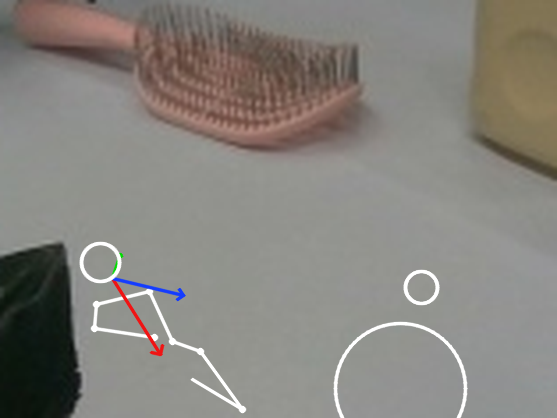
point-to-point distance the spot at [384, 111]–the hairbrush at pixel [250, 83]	65 mm
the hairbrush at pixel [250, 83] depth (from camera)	366 mm
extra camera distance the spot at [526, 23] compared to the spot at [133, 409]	74 mm
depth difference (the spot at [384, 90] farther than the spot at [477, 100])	69 mm
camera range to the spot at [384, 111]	369 mm
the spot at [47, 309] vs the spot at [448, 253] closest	the spot at [47, 309]
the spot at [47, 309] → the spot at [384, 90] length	325 mm
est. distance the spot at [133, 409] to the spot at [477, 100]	193 mm
